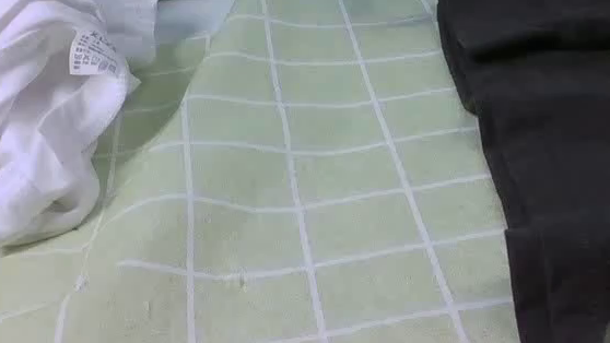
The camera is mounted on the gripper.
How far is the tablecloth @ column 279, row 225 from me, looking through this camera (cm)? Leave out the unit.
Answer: 41.2
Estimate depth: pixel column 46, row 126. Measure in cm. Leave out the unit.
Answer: 43.4
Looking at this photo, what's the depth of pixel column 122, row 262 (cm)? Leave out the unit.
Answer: 38.0
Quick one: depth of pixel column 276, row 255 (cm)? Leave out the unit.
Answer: 39.6
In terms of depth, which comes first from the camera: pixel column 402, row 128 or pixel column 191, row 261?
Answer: pixel column 191, row 261
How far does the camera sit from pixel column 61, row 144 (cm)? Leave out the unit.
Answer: 43.5
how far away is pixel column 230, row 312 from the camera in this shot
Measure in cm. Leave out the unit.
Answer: 37.1
